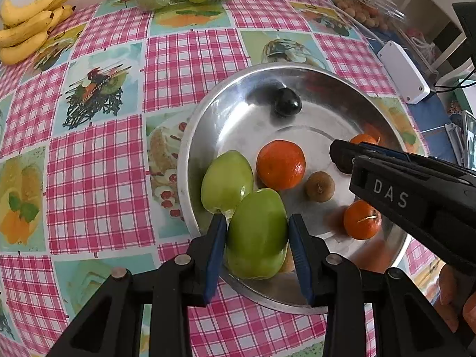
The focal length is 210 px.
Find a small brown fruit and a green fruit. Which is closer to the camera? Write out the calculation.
Small brown fruit: at (320, 186), depth ≈ 16.9 cm
Green fruit: at (257, 234), depth ≈ 10.7 cm
Compare the depths: 10.7 < 16.9
Answer: green fruit
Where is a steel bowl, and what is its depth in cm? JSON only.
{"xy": [200, 121], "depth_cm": 15.9}
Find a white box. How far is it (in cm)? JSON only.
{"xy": [404, 73], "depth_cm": 26.9}
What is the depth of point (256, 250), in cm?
10.5
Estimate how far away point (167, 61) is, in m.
0.209
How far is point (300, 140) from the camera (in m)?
0.207
